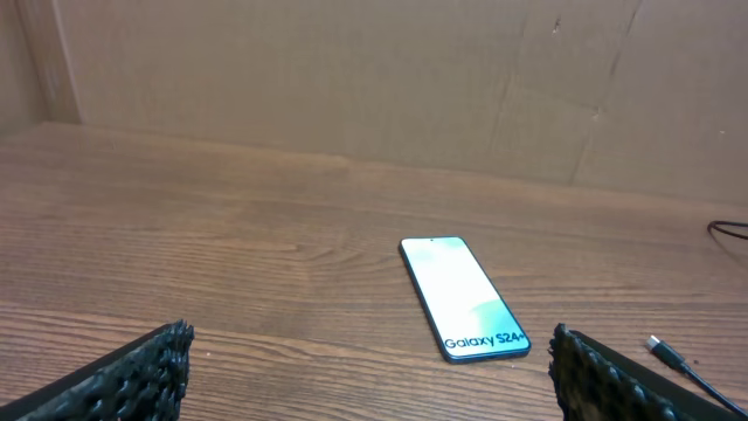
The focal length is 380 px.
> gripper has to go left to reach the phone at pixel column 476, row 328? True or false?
false
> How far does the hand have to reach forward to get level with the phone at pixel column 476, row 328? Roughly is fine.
0.17 m
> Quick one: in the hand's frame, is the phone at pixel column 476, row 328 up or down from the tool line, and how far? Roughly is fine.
down: 0.15 m
